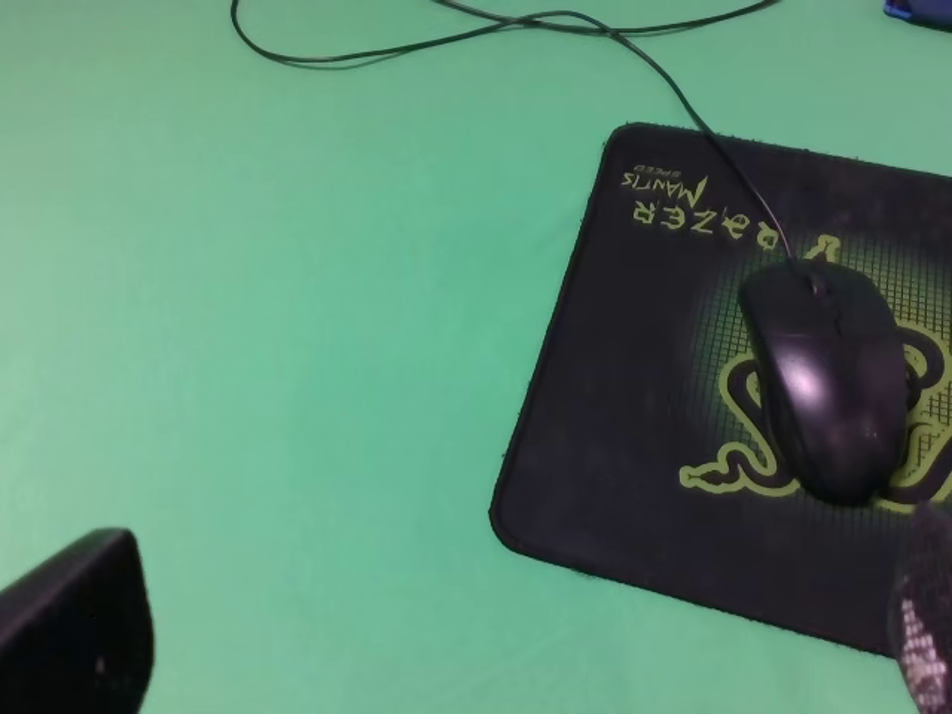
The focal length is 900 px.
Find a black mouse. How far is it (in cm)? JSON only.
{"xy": [821, 326], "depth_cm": 37.3}
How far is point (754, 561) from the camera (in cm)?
35.7
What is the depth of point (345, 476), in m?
0.383
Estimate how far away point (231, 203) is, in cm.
46.8
